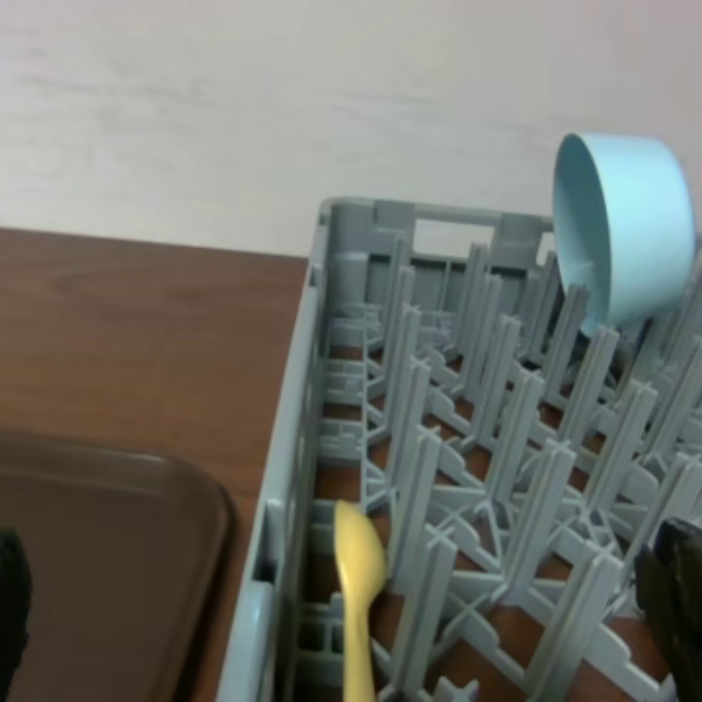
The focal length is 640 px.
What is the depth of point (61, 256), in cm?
57.0
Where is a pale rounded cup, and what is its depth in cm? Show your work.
Pixel: (624, 221)
Edges: (612, 135), (635, 321)
Apparent size = √((635 − 612)² + (321 − 135)²) = 187 px
Actual size ≈ 9.8 cm
Depth = focal length × actual size / apparent size = 640 × 9.8 / 187 = 33.5 cm
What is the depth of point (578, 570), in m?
0.209
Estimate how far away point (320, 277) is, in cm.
34.8
